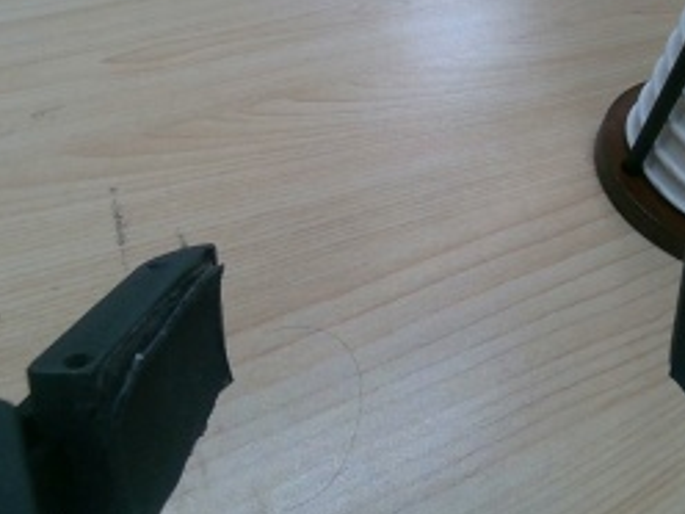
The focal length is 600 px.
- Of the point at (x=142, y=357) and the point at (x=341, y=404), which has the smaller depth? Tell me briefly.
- The point at (x=142, y=357) is nearer.
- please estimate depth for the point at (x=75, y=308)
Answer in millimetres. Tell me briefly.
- Close to 212mm.
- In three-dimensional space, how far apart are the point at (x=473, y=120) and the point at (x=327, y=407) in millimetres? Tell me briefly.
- My estimate is 146mm.
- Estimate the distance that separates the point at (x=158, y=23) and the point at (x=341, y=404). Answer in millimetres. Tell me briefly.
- I'd say 217mm.
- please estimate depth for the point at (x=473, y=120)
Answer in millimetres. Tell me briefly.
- Around 264mm.
